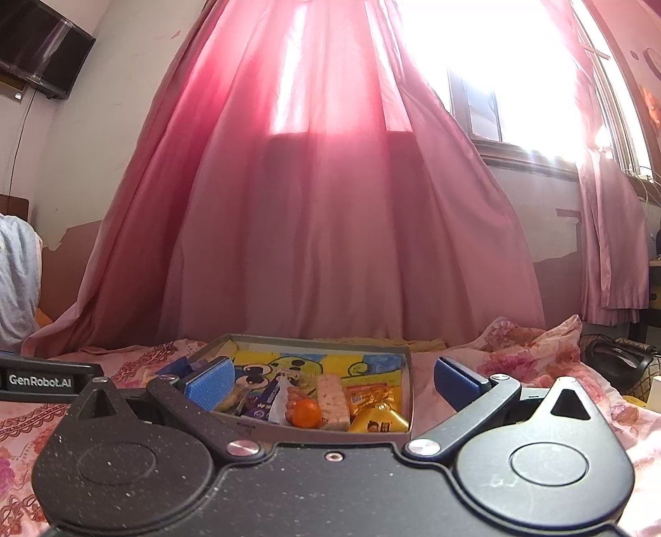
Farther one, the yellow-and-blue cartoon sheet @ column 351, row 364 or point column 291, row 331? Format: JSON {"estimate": "point column 291, row 331"}
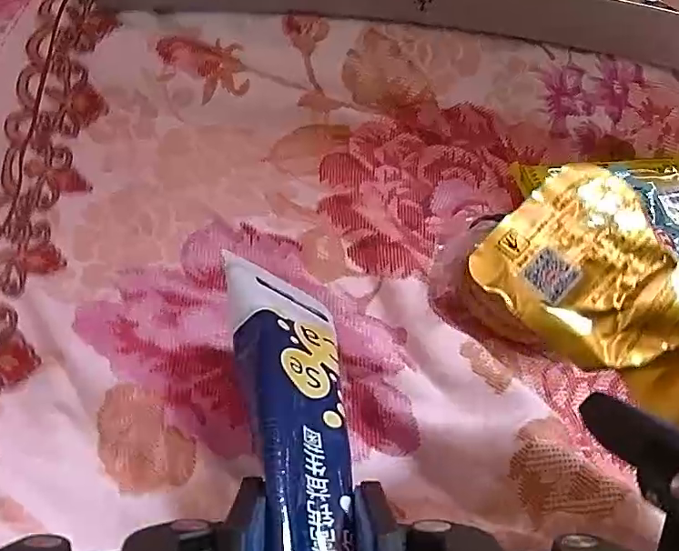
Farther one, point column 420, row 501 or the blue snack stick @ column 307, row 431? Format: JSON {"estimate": "point column 420, row 501"}
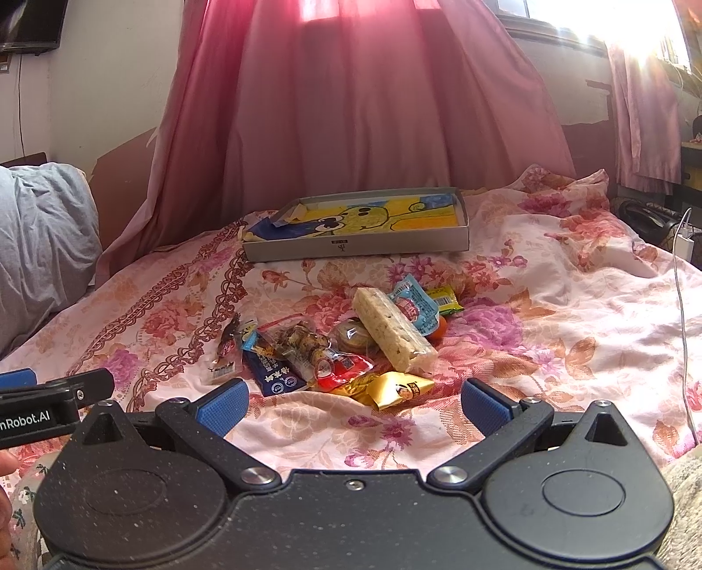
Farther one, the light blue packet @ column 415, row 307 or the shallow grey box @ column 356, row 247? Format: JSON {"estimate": "shallow grey box"}
